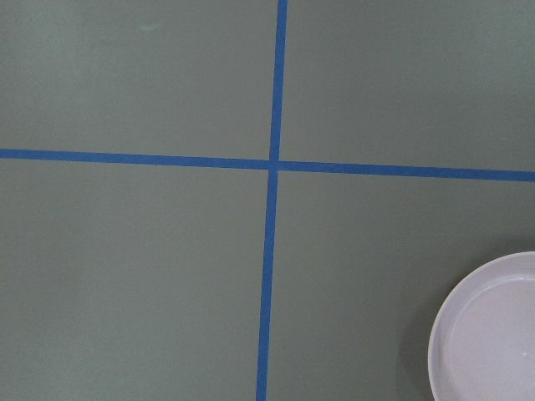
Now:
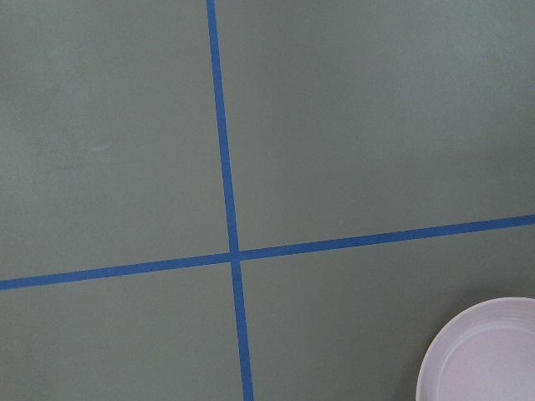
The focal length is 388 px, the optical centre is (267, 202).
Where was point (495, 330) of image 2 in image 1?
[526, 282]
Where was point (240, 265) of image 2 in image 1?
[277, 174]
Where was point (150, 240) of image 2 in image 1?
[190, 134]
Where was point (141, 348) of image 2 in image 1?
[168, 238]
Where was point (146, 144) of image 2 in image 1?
[198, 30]
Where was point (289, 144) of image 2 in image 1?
[351, 55]
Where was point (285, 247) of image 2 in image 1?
[327, 164]
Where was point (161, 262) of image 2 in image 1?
[198, 158]
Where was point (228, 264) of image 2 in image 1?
[266, 171]
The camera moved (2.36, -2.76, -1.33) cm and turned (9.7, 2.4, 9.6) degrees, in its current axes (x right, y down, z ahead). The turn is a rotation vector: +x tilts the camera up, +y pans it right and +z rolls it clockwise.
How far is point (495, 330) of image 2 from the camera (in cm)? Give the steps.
In image 1: (526, 282)
Lens distortion: small
Corrected for the turn = (526, 282) rotated by (-9.7, -2.4, -9.6) degrees = (528, 305)
Parallax in x = 528 - 495 = 33 px
Pixels from centre = 528 - 267 = 261 px
Depth = (focal length * move right - pixels from centre * move ahead) / parallax = (388 * 2.36 - 261 * (-1.33)) / 33 = (915.68 - (-347.13)) / 33 = 1262.81 / 33 = 38.3 cm
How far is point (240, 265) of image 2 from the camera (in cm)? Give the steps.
In image 1: (277, 174)
Lens distortion: small
Corrected for the turn = (277, 174) rotated by (-9.7, -2.4, -9.6) degrees = (261, 240)
Parallax in y = 240 - 265 = -25 px
Pixels from centre = 240 - 202 = 38 px
Depth = (focal length * move down - pixels from centre * move ahead) / parallax = (388 * (-2.76) - 38 * (-1.33)) / (-25) = (-1070.88 - (-50.54)) / (-25) = -1020.34 / (-25) = 40.8 cm
